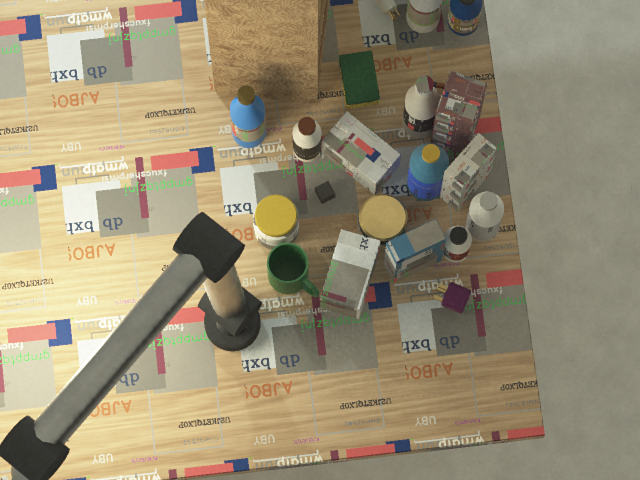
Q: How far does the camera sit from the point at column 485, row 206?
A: Roughly 454 cm from the viewpoint.
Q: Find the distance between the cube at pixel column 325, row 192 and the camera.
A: The camera is 470 cm from the cube at pixel column 325, row 192.
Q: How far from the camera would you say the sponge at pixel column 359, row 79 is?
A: Around 474 cm.
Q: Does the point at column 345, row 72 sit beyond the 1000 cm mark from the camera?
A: No.
